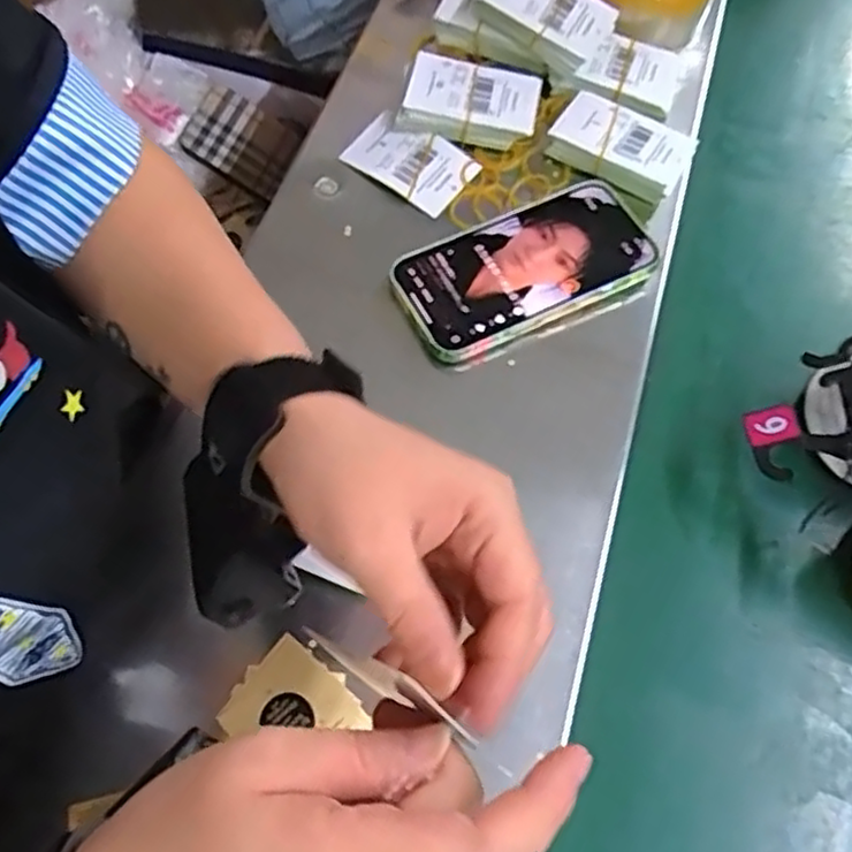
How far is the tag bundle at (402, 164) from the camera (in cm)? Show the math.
Edge pixels: (362, 131), (460, 193)
Real size across the view ≈ 7.3 cm
Size in pixels = √((460 − 362)² + (193 − 131)²) = 116 px
Focal length ≈ 760 px
Distance = focal length × real size / size in pixels = 760 × 7.3 / 116 = 47.8 cm
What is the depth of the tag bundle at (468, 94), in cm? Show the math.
Edge pixels: (405, 90), (536, 120)
Real size across the view ≈ 8.7 cm
Size in pixels = √((536 − 405)² + (120 − 90)²) = 134 px
Distance = focal length × real size / size in pixels = 760 × 8.7 / 134 = 49.3 cm
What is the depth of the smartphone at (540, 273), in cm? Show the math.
Edge pixels: (410, 322), (642, 227)
Real size across the view ≈ 14.7 cm
Size in pixels = √((642 − 410)² + (322 − 227)²) = 251 px
Distance = focal length × real size / size in pixels = 760 × 14.7 / 251 = 44.5 cm
